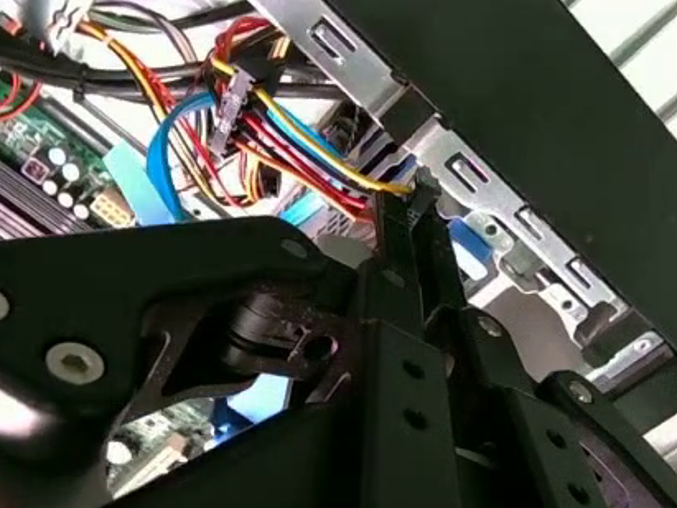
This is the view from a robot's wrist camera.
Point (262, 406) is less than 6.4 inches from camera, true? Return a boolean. False
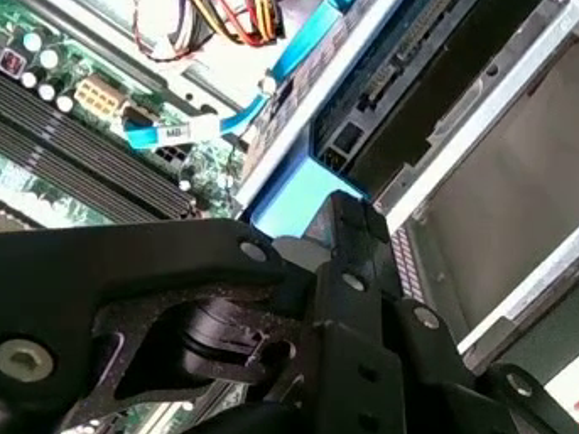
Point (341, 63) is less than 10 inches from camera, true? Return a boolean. True
